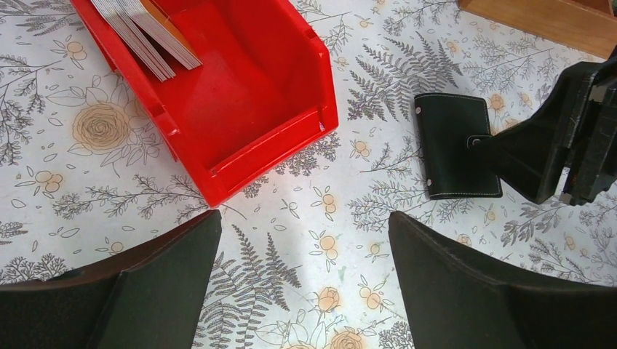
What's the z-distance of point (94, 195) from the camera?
Roughly 22.4 cm.
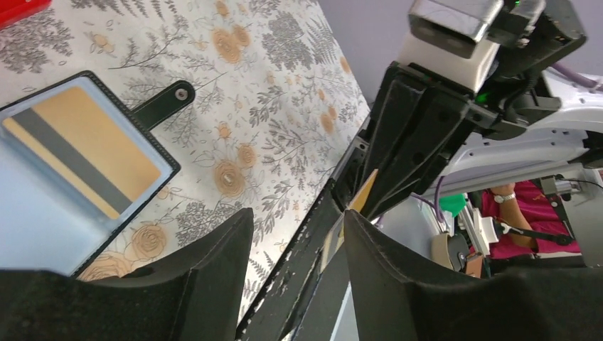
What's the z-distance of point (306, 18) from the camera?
Roughly 58.9 cm.
